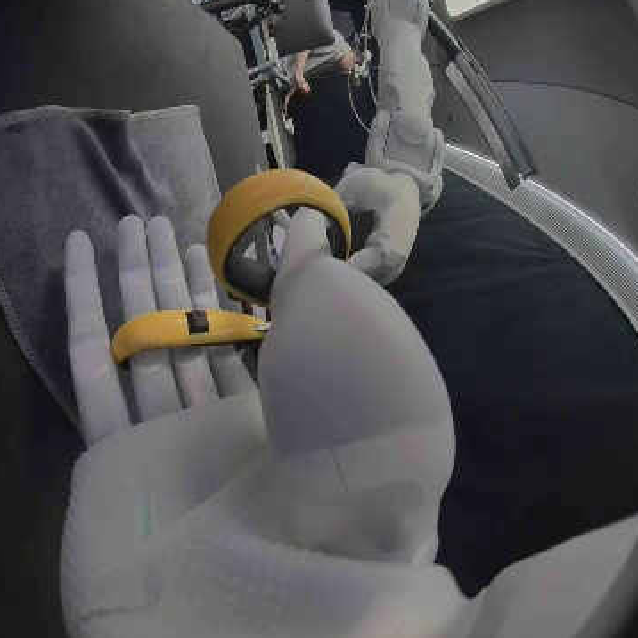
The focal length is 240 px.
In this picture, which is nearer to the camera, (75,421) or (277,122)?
(75,421)

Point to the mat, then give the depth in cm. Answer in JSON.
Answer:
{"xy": [63, 180], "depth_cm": 8.0}

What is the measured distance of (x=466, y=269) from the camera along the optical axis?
3.779 ft

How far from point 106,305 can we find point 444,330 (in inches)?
43.43

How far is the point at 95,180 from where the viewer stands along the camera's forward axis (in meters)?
0.105

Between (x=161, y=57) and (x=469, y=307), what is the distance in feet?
4.044

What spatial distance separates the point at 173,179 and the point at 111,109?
9.1 centimetres

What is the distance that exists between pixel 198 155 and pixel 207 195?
4.5 centimetres

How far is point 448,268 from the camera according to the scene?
1199 millimetres

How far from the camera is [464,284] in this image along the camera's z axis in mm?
1099

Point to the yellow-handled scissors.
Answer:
(275, 227)

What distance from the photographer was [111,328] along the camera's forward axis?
126 mm

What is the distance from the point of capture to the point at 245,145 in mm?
451

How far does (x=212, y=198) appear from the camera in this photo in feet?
0.953

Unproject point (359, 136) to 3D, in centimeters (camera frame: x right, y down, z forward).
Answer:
(44.5, -140.0, 206.0)

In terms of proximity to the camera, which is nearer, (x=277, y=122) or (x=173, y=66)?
(x=173, y=66)

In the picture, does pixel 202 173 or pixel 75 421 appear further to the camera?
pixel 202 173

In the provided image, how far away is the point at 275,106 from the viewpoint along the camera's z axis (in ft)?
4.176

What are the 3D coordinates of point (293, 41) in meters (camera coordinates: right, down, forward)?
(-0.080, -1.182, 0.926)
